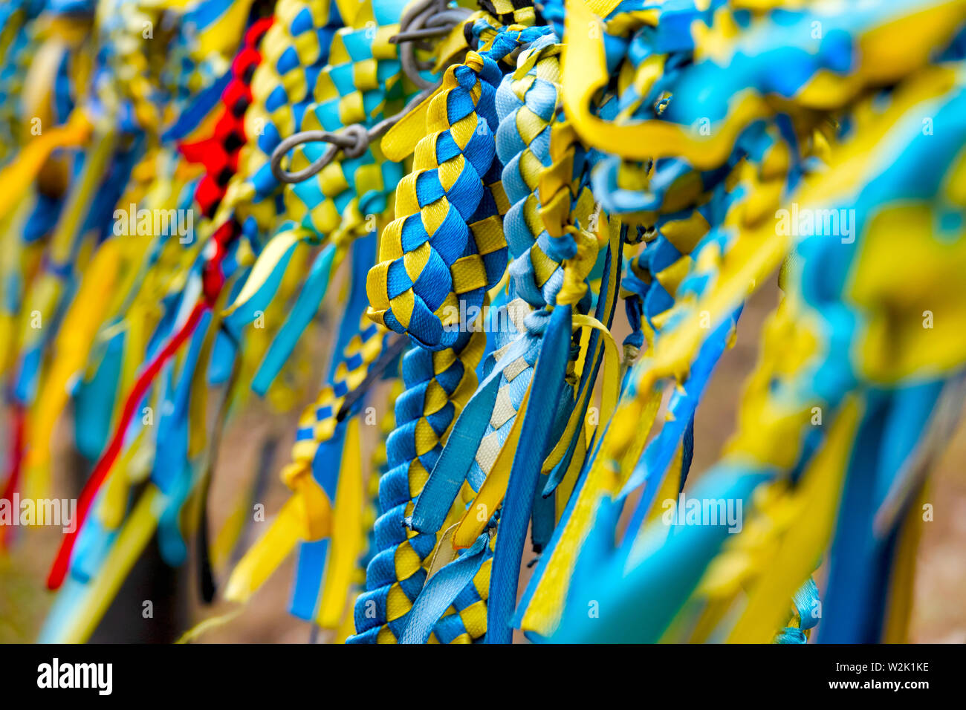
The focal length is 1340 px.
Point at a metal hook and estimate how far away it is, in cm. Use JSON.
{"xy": [338, 142], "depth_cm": 41.9}
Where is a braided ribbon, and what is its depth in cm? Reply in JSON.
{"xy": [444, 215], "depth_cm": 36.3}
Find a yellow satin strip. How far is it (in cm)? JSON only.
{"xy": [70, 359], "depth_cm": 54.9}
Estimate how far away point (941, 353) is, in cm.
27.7
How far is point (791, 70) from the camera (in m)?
0.290
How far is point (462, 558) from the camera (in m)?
0.364
